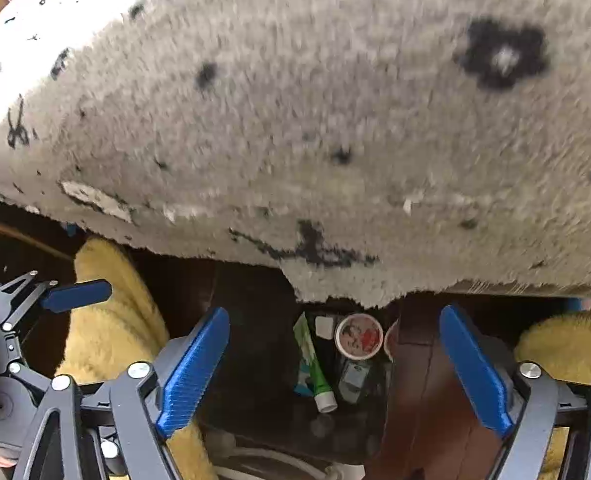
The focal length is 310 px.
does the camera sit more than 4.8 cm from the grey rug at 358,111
yep
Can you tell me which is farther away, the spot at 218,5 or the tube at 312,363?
Probably the tube at 312,363.
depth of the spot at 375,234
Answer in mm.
Somewhere near 149 mm.
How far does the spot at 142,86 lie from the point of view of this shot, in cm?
11.3 cm from the camera.
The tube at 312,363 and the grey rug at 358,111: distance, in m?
roughly 0.390 m
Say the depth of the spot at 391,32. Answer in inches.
About 2.8 in.
